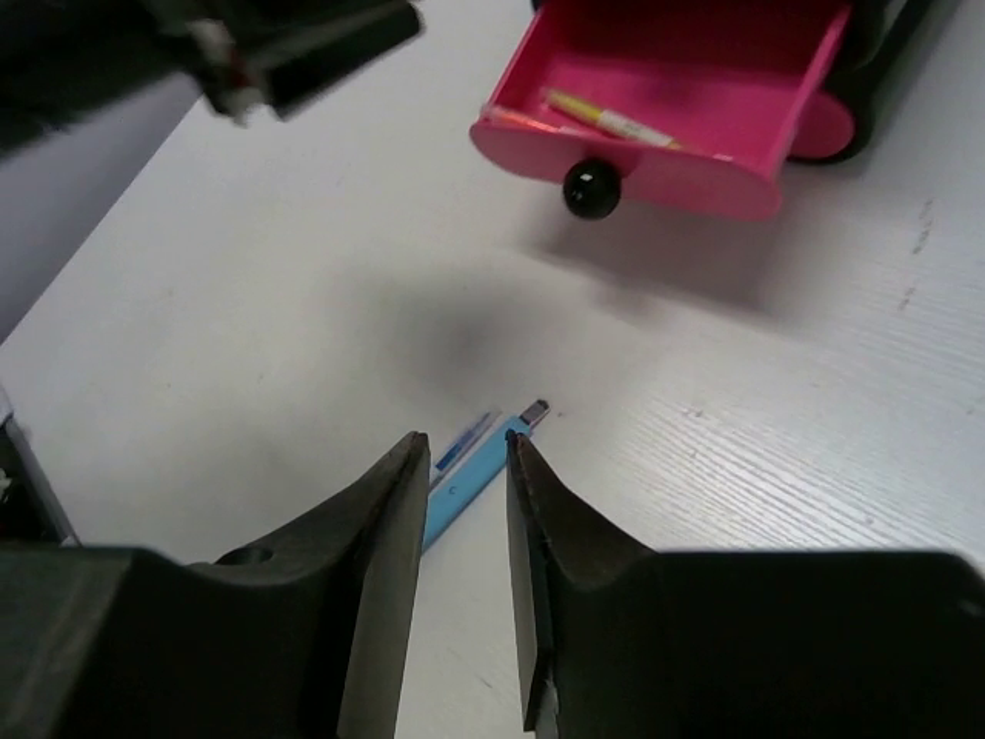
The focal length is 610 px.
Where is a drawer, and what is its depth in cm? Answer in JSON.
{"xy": [724, 76], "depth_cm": 31.3}
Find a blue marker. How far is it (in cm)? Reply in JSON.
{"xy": [447, 504], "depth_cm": 35.5}
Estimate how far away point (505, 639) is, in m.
0.316
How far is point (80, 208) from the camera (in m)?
0.777
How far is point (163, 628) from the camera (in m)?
0.037
